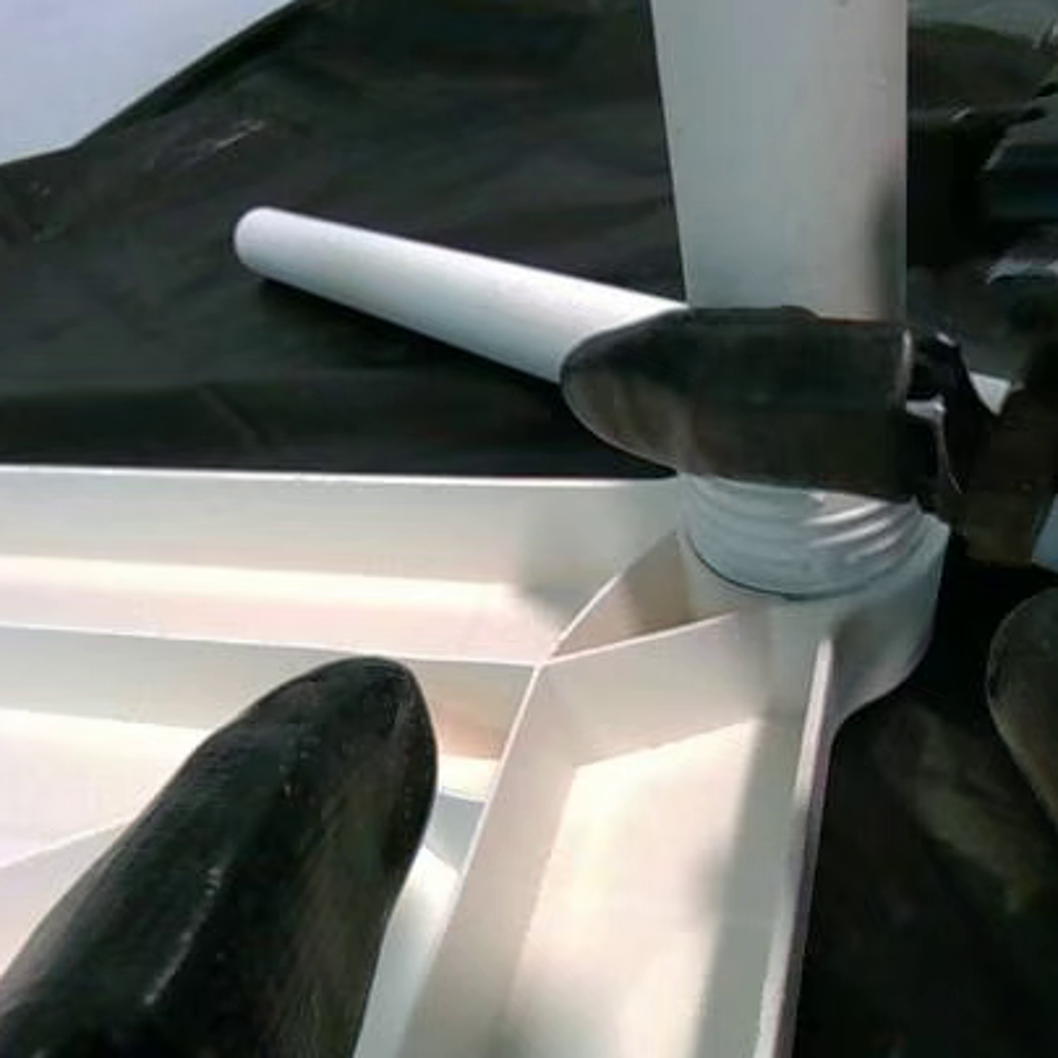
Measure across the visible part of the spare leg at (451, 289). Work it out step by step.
Physical size ≈ 2.7 cm
Edges: (440, 340), (461, 251)
Size in pixels = √((461 − 440)² + (340 − 251)²) = 91 px
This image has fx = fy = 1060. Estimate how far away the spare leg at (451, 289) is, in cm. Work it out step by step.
Distance = focal length × physical size ÷ size in pixels = 1060 × 2.7 ÷ 91 = 31.5 cm
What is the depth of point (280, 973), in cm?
6.5
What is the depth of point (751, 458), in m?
0.148
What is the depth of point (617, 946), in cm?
17.2
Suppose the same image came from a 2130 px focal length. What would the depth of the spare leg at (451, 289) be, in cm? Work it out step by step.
Distance = focal length × physical size ÷ size in pixels = 2130 × 2.7 ÷ 91 = 63.2 cm
